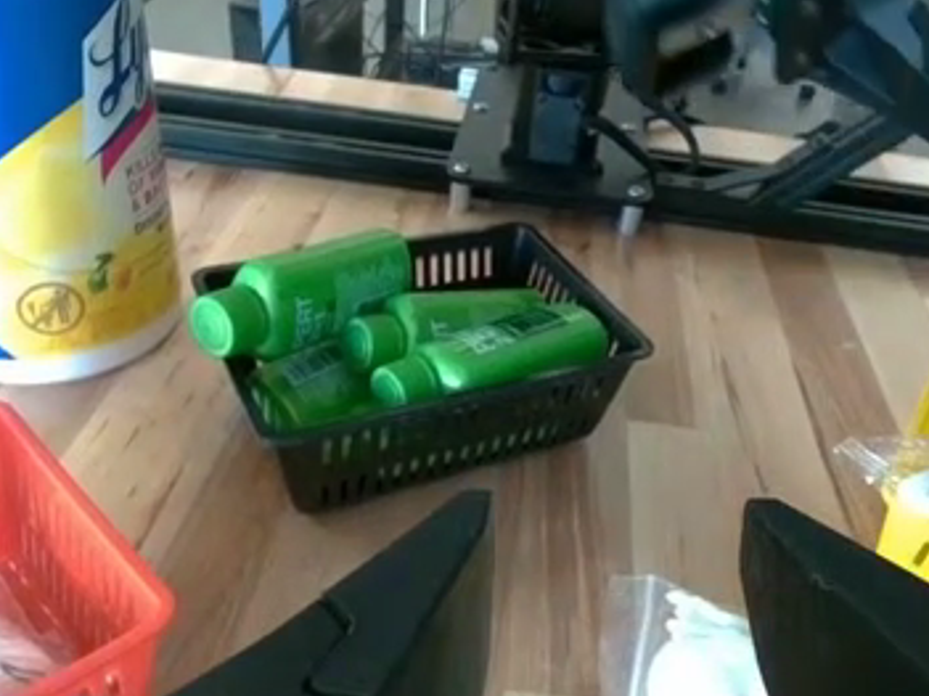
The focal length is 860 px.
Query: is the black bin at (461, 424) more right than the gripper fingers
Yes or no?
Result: No
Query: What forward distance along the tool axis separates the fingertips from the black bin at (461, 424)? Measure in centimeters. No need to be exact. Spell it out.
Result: Twenty centimetres
